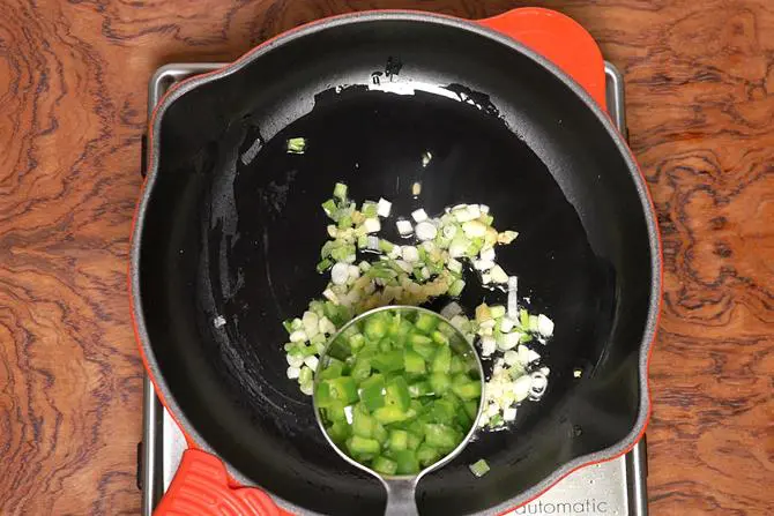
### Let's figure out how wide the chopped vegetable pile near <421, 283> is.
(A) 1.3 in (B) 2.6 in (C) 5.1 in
(C) 5.1 in

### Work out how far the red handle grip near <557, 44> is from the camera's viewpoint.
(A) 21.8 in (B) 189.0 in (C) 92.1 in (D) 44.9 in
(A) 21.8 in

